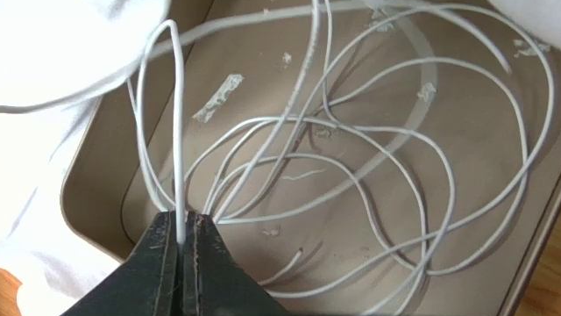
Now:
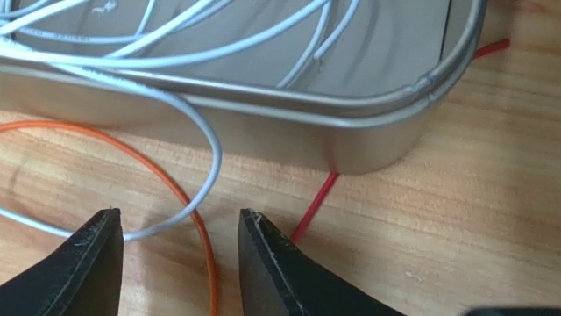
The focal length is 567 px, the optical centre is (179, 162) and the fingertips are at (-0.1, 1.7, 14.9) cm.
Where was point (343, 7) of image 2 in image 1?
[428, 283]
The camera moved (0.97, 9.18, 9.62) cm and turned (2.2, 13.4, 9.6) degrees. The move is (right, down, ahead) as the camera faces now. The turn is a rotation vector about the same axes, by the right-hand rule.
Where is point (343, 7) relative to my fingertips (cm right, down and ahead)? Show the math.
In image 1: (428, 283)
Lens distortion: small
Without the rotation = (428, 283) rotated by (-2.2, -13.4, -9.6) degrees = (301, 266)
Shift in y = 266 − 7 = 259 px
Pixels from centre = 266 − 162 = 104 px
Depth = (focal length × move down − pixels from centre × move ahead) / shift = (567 × 9.18 − 104 × 9.62) / 259 = (5205.06 − 1000.48) / 259 = 4204.58 / 259 = 16.2 cm
Right of the camera = (x − centre x) × depth / focal length = (343 − 179) × 16.2 / 567 = 4.7 cm
Down from the camera = (y − centre y) × depth / focal length = (7 − 162) × 16.2 / 567 = -4.4 cm
From the fingertips = (right, down, depth) − fingertips = (4.7, -4.4, 16.2) − (-0.1, 1.7, 14.9) = (4.8, -6.1, 1.3) cm
Between the fingers? no
